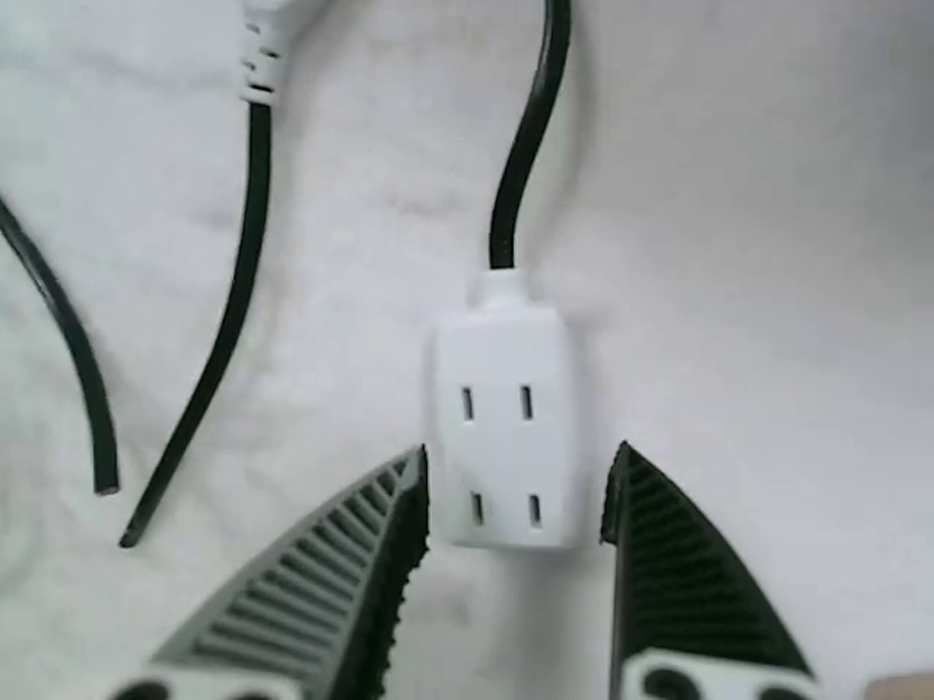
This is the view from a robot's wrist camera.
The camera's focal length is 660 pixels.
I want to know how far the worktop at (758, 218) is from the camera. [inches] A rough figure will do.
5
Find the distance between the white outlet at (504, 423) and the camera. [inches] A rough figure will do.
6
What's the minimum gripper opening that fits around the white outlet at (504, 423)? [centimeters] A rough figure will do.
3
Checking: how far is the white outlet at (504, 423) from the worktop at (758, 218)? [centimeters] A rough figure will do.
7
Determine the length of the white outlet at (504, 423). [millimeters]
63
